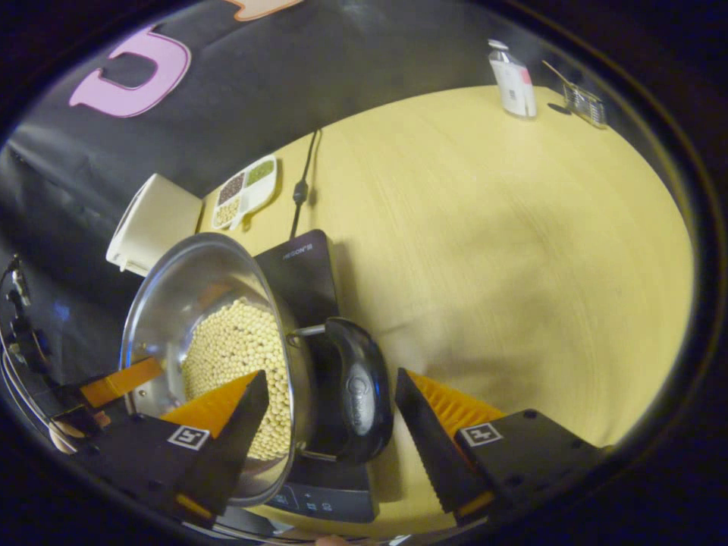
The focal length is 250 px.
Can you tell how far point (457, 333) is from the camera? Tell me briefly. About 20.0 cm from the camera.
From where the camera sits, does point (437, 349) lie nearer than point (291, 243)? Answer yes or no. yes
What's the camera depth reading for point (491, 150)? Tell me briefly. 25.9 cm.
distance from camera to point (160, 359)? Answer in a sentence. The camera is 22.8 cm from point (160, 359).
If I'm looking through this camera, how far away is point (150, 356)? Tell me briefly. About 21.8 cm.
what is distance of point (522, 256) to the camera
Tell me briefly. Around 20.1 cm.
Point (457, 333) is how far from point (522, 256)? Tell me briefly. roughly 10.5 cm
